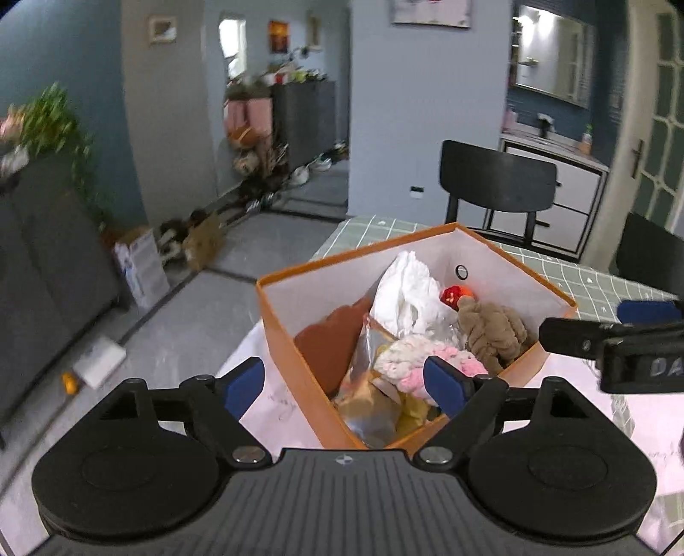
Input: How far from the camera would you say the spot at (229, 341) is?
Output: Looks like 1315mm.
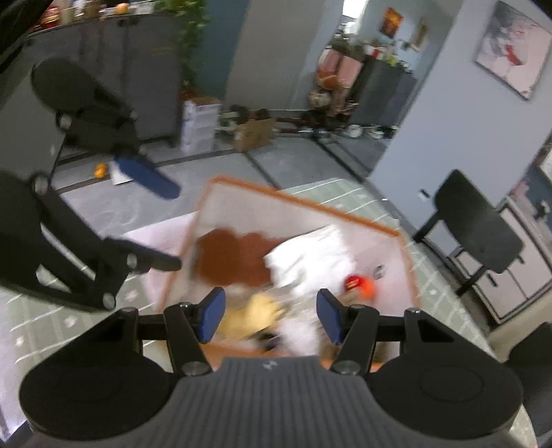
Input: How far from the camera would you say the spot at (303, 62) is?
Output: Looks like 2063mm.
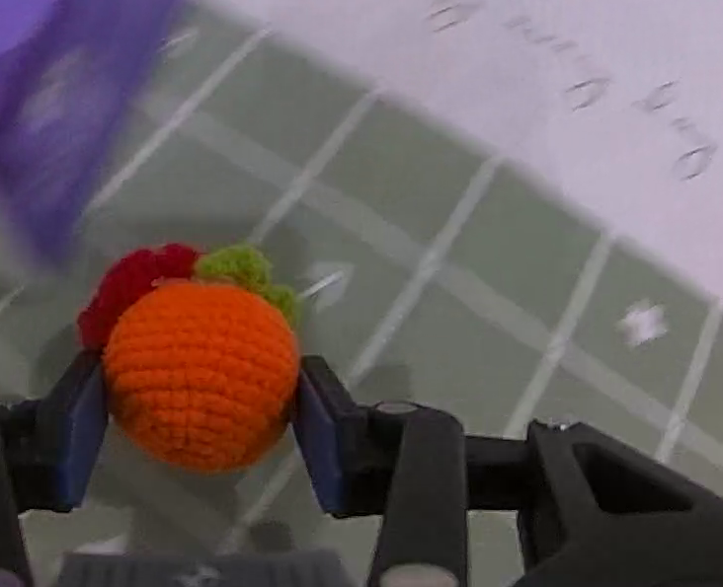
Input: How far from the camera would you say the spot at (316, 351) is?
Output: Looks like 207mm.
